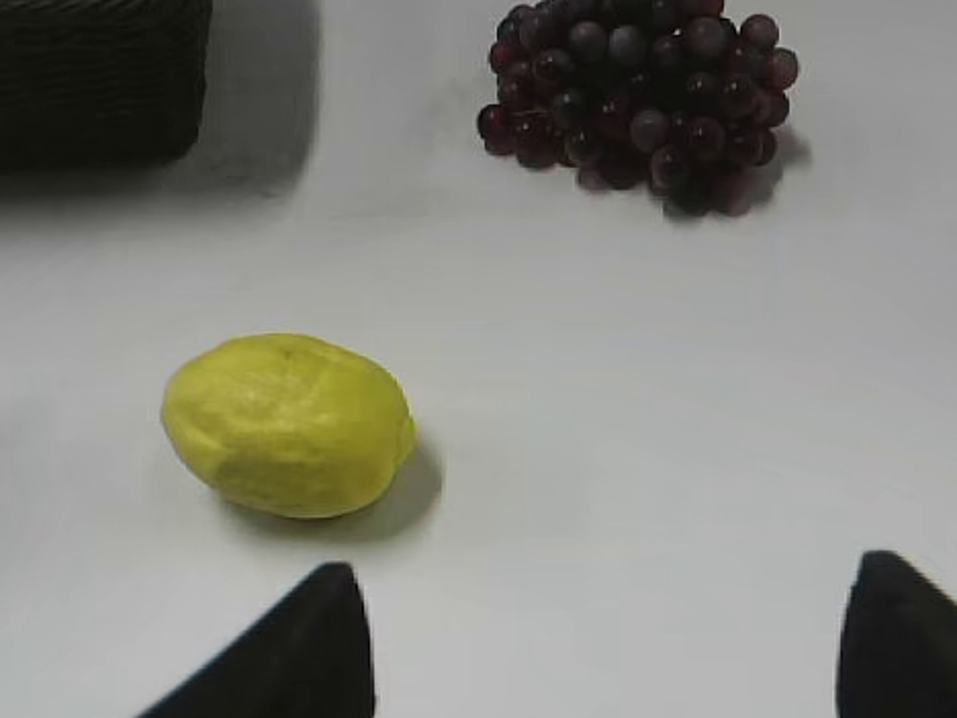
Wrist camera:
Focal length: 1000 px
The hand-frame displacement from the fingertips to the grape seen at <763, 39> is 0.074 metres right, 0.047 metres up and 0.379 metres forward.
